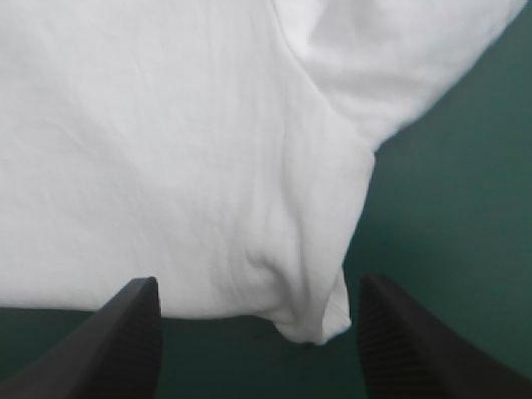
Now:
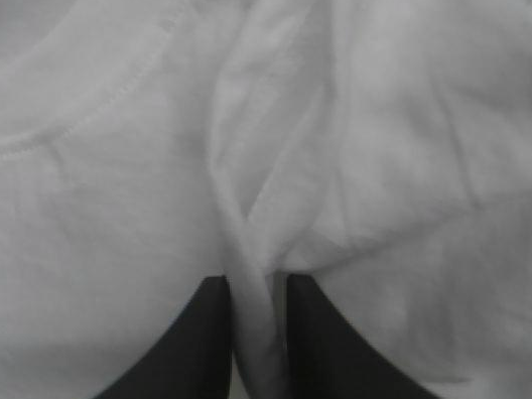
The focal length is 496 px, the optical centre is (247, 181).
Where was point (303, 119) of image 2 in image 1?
out of view
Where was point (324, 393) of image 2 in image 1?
on the gripper
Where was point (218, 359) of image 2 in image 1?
on the gripper
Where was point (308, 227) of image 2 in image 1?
out of view
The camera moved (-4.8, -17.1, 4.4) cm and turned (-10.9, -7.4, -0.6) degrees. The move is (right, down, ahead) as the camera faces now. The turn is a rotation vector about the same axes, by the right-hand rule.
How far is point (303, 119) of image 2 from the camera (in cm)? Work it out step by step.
Same point in image 1: out of view, so can't triangulate
Depth by eye ~ 12.3 cm
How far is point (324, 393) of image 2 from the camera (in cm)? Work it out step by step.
Same point in image 1: it moves with the camera, so can't triangulate
Depth by eye ~ 7.2 cm
